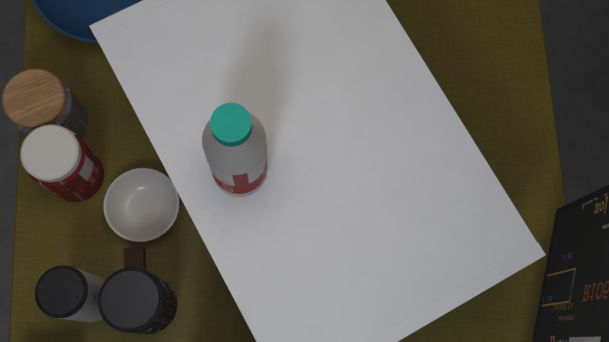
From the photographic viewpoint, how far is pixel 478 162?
0.68 meters

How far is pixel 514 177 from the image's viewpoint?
35.78 inches

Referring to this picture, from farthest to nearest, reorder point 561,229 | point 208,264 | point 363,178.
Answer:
point 208,264 → point 561,229 → point 363,178

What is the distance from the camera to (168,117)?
67.9cm

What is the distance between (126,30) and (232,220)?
0.700ft

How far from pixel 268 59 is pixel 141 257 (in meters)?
0.30

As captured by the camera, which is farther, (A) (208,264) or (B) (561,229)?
(A) (208,264)

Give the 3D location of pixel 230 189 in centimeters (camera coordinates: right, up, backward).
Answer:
(-6.5, -1.6, -63.5)

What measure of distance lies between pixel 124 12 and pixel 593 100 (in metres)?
1.42

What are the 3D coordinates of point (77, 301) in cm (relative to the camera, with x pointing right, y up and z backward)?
(-22.6, -13.0, -72.1)

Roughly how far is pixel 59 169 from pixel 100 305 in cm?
15.3

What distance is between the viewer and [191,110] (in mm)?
682

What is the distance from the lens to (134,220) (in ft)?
2.86

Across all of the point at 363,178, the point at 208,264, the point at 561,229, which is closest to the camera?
the point at 363,178

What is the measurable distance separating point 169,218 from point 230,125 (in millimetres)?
367

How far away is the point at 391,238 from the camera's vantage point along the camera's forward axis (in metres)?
0.66

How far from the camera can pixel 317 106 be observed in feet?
2.26

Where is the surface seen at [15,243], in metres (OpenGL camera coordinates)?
(-0.345, -0.087, -0.864)

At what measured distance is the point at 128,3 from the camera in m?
0.94

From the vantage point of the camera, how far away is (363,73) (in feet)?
2.29

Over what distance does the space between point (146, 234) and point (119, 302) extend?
139 millimetres

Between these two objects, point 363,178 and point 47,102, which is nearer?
point 363,178

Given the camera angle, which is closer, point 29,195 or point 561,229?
point 561,229
